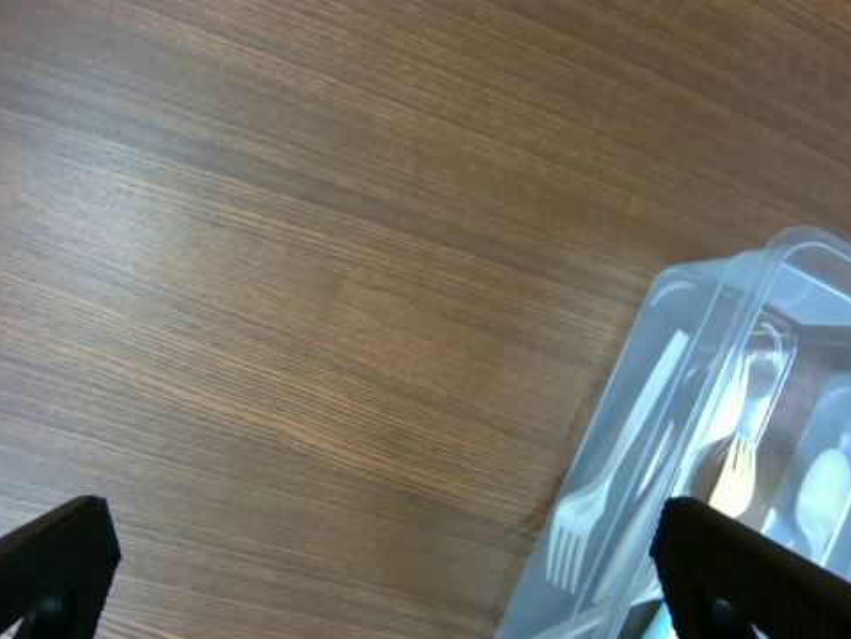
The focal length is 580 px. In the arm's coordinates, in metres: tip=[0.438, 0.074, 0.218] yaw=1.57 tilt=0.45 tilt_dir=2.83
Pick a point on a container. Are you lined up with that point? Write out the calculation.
Container: pixel (789, 352)
Going straight down, the gripper lands at: (329, 369)
Gap right in the image ≈ 0.289 m
Gap up in the image ≈ 0.007 m
Image right, in the arm's axes = (cos(yaw), sin(yaw)) = (cos(1.57), sin(1.57)) = (0.001, 1.000)
Image up, in the arm's axes = (-sin(yaw), cos(yaw)) = (-1.000, 0.001)
Move = gap right * image right + gap up * image up = 0.289 * (0.001, 1.000) + 0.007 * (-1.000, 0.001) = (-0.007, 0.289) m
Goal = tip + move = (0.438, 0.074) + (-0.007, 0.289) = (0.431, 0.363) m
Distance to move = sqrt((-0.007)^2 + 0.289^2) = 0.289 m
Lined up (within 0.02 m)? 0.289 >= 0.02, so no
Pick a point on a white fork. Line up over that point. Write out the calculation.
White fork: pixel (580, 506)
Going straight down, the gripper lands at: (329, 369)
Gap right in the image ≈ 0.151 m
Gap up in the image ≈ -0.086 m
Image right, in the arm's axes = (cos(yaw), sin(yaw)) = (cos(1.57), sin(1.57)) = (0.001, 1.000)
Image up, in the arm's axes = (-sin(yaw), cos(yaw)) = (-1.000, 0.001)
Move = gap right * image right + gap up * image up = 0.151 * (0.001, 1.000) + (-0.086) * (-1.000, 0.001) = (0.086, 0.151) m
Goal = tip + move = (0.438, 0.074) + (0.086, 0.151) = (0.524, 0.225) m
Distance to move = sqrt(0.086^2 + 0.151^2) = 0.174 m
Lined up before the move (within 0.02 m)? 0.174 >= 0.02, so no
